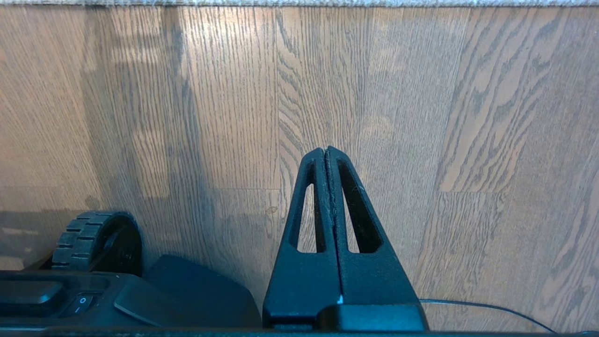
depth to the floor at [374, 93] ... 16.8 inches
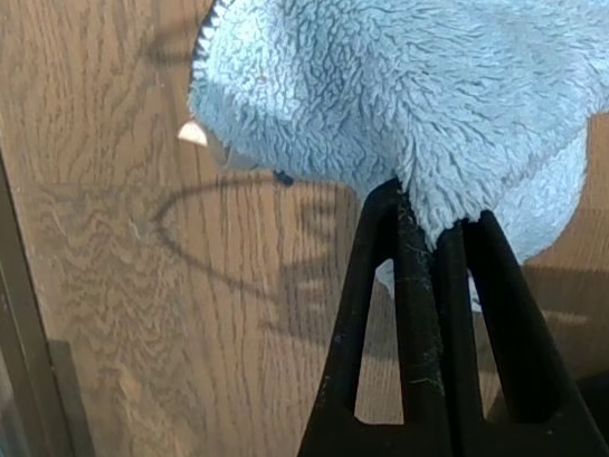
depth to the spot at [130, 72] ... 19.0 inches
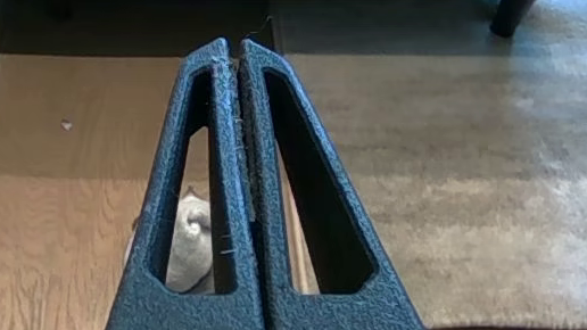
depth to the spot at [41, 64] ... 39.2 inches
